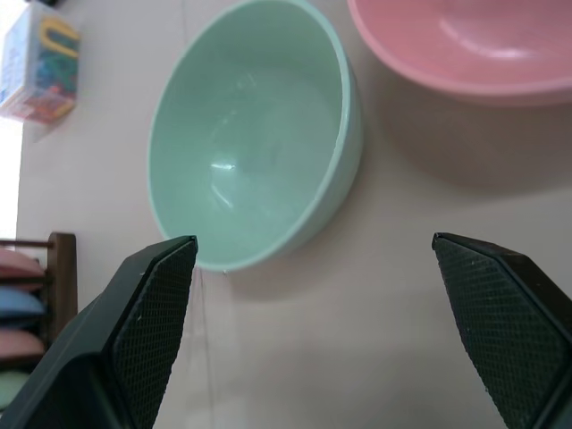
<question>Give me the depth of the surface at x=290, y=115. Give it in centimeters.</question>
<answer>20.8</answer>
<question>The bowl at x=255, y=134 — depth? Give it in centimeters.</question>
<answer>22.3</answer>
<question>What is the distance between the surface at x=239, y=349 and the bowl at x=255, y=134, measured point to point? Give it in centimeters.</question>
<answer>13.5</answer>
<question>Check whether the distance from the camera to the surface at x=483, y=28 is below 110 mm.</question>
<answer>No.</answer>
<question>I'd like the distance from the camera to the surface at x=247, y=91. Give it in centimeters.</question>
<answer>21.8</answer>
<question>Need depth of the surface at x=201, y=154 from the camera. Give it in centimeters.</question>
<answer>23.3</answer>
